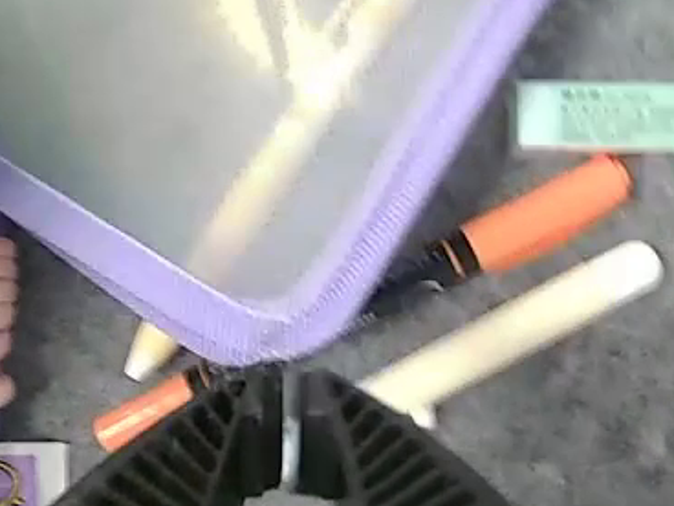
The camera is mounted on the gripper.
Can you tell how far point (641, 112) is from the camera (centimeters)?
19.2 cm

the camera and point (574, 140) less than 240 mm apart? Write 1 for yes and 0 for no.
1

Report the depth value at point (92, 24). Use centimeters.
21.8 cm

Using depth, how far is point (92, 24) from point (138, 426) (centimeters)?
10.4 cm

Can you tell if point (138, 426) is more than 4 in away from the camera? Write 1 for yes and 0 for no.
1

